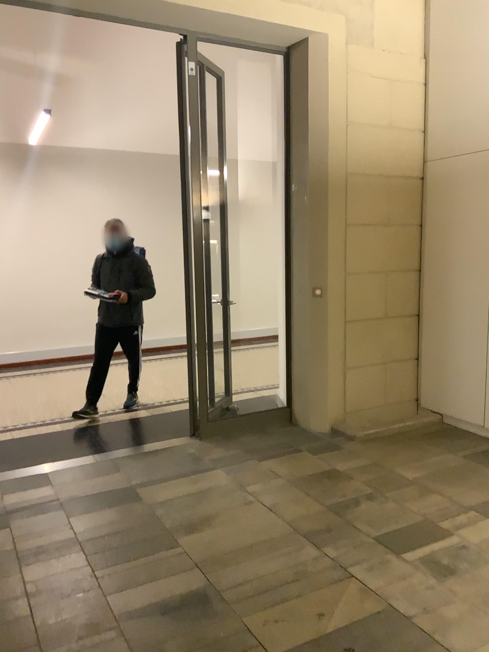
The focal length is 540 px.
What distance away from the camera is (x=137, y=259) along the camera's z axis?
4961 millimetres

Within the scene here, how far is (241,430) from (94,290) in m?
1.79

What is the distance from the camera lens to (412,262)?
4.79 metres

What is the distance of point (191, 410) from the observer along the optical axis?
4.41 meters

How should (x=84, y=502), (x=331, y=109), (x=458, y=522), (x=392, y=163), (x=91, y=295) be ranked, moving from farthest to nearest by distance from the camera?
(x=91, y=295) > (x=392, y=163) > (x=331, y=109) > (x=84, y=502) > (x=458, y=522)

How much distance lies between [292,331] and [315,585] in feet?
8.13

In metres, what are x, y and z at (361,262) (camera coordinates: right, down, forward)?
(0.98, -0.47, 4.52)

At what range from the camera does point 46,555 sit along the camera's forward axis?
273 centimetres

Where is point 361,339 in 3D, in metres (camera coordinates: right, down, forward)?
(1.00, 0.17, 4.59)

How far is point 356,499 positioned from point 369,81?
321 centimetres

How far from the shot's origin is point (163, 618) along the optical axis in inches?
88.9

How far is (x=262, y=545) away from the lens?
9.22 feet

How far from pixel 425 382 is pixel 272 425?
144cm

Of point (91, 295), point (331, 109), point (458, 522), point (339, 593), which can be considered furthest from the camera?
point (91, 295)

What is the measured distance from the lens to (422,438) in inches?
171

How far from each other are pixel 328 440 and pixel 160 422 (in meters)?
1.46

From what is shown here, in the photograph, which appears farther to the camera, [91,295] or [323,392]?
[91,295]

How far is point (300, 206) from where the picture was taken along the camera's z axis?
4.41 meters

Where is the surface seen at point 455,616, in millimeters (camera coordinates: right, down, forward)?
(881, 1234, 2250)

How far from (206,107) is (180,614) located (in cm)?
392

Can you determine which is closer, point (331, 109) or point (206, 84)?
point (331, 109)

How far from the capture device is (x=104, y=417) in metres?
4.80

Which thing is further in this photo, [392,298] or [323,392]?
[392,298]
